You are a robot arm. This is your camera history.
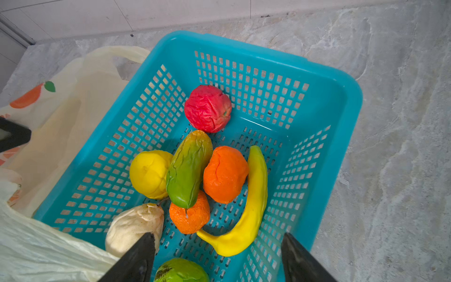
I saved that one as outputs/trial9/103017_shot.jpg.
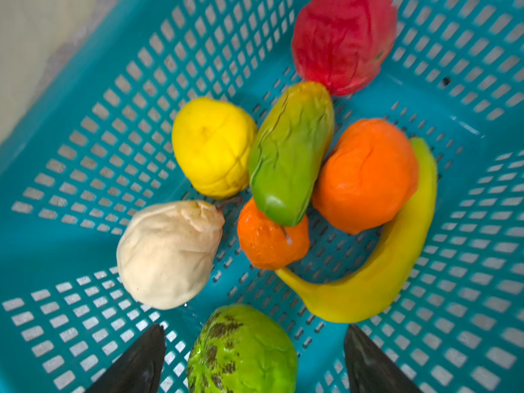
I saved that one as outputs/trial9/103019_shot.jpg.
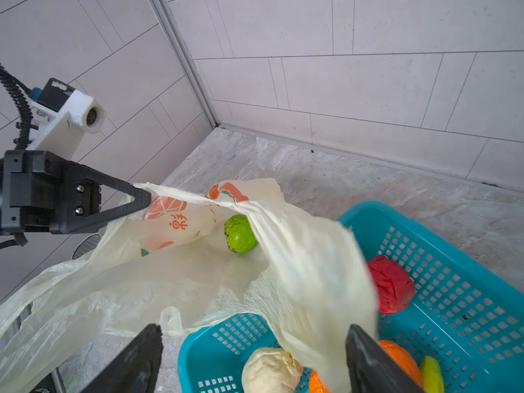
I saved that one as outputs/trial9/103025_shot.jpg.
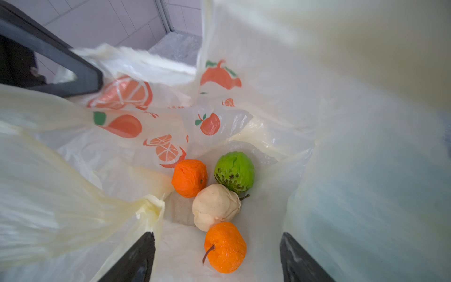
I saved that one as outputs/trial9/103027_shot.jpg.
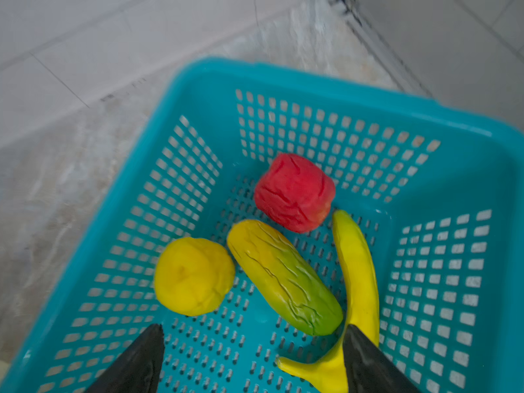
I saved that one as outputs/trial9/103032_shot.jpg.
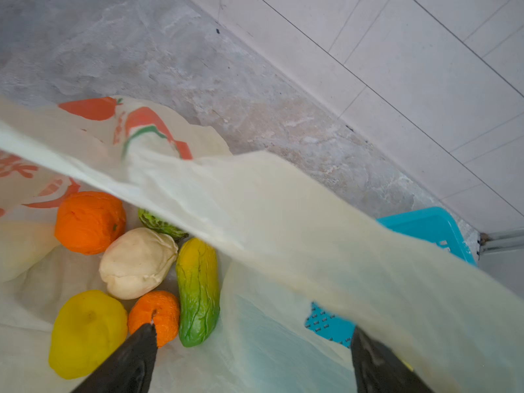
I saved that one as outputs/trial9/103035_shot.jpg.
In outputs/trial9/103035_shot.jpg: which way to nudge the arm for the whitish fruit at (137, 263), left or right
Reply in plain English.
Aligning the TCP with the whitish fruit at (137, 263) requires a shift to the left.
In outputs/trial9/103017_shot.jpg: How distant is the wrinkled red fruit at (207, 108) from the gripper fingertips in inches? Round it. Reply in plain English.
The distance separating the wrinkled red fruit at (207, 108) from the fingertips is 7 inches.
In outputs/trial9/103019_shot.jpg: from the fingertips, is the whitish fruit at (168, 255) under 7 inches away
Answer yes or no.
yes
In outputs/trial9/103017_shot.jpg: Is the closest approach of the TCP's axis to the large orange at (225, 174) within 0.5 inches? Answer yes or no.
no
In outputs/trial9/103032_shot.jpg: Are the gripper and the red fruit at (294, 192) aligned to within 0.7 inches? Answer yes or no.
no
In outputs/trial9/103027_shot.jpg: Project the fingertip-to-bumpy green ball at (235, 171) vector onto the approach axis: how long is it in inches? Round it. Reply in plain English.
The gripper's remaining advance to be level with the bumpy green ball at (235, 171) is 6 inches.
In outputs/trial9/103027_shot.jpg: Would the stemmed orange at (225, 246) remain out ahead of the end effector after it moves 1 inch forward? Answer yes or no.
yes
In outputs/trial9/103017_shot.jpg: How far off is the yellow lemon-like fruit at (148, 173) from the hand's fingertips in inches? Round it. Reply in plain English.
The gap between the jaw tips and the yellow lemon-like fruit at (148, 173) is about 6 inches.
